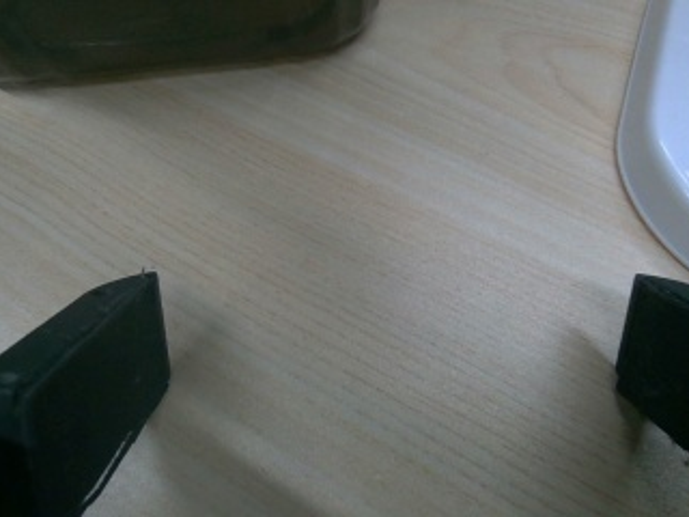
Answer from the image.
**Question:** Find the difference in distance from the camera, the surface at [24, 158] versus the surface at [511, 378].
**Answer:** 0.028 metres.

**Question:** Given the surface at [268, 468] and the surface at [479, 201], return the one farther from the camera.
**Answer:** The surface at [479, 201].

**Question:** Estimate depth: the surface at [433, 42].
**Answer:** 0.143 metres.

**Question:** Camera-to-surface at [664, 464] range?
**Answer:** 0.089 metres.

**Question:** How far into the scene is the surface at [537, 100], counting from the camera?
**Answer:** 0.132 metres.

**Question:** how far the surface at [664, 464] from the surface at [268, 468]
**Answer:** 0.076 metres.

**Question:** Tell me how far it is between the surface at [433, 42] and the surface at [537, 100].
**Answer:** 0.037 metres.

